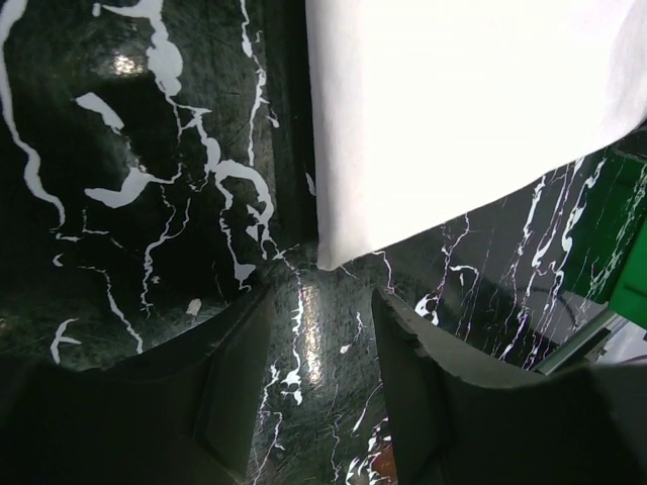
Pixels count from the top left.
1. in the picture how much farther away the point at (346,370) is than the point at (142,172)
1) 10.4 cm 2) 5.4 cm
1)
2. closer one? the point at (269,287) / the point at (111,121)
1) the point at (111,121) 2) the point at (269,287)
1)
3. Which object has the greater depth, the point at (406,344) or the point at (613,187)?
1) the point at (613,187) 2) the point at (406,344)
1)
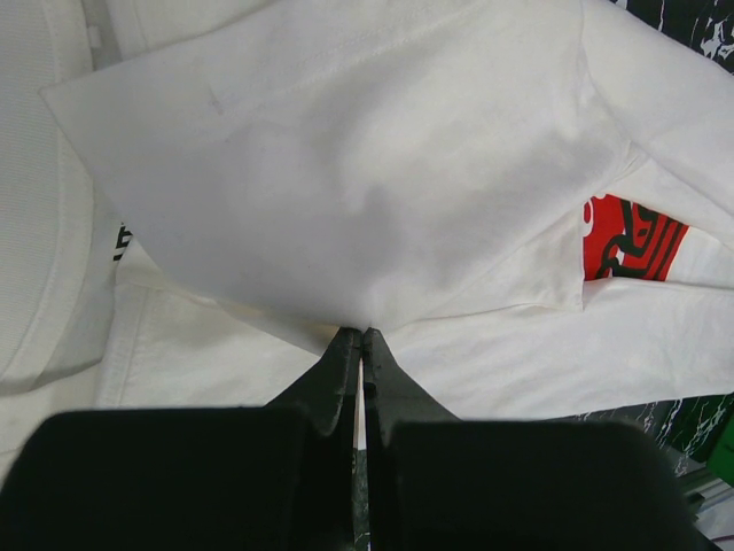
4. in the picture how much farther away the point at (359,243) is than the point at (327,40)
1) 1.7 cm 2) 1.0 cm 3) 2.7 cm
3)
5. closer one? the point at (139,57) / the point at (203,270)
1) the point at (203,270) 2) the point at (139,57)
2)
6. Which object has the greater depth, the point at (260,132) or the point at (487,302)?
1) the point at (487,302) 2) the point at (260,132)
1)
